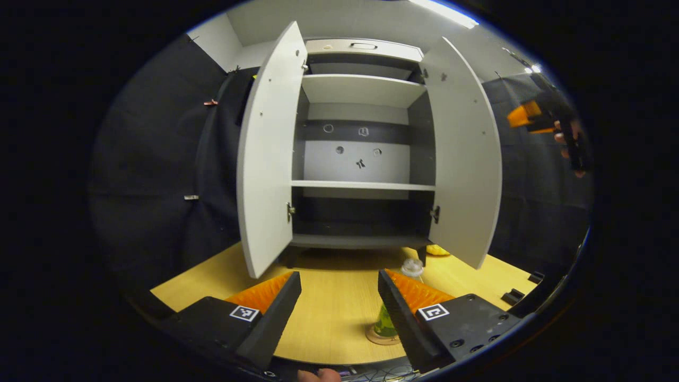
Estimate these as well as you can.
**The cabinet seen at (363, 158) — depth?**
~0.77 metres.

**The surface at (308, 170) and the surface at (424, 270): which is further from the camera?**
The surface at (308, 170).

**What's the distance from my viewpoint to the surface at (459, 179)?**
~0.37 metres.

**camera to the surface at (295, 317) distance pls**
~0.29 metres.

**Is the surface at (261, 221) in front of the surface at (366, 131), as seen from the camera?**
Yes.

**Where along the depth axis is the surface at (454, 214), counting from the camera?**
~0.39 metres.

